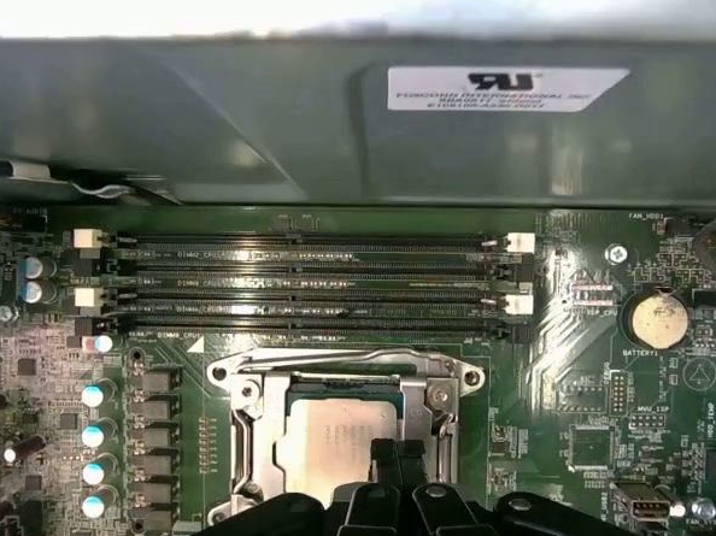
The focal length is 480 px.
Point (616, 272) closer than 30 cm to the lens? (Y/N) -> Y
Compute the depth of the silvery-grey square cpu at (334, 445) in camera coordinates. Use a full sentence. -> The silvery-grey square cpu at (334, 445) has a depth from the camera of 17.0 cm.
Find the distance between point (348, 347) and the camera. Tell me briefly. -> The camera is separated from point (348, 347) by 17.6 cm.
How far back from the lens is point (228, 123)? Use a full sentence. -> In this image, the depth of point (228, 123) is roughly 8.8 cm.
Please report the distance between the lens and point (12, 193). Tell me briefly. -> The picture puts point (12, 193) at a depth of 16.3 cm.
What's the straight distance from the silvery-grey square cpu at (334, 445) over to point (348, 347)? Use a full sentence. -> The segment joining the silvery-grey square cpu at (334, 445) and point (348, 347) has a length of 3.5 cm.
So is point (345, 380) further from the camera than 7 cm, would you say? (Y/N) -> Y
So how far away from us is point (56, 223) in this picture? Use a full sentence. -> In this image, the depth of point (56, 223) is roughly 18.2 cm.
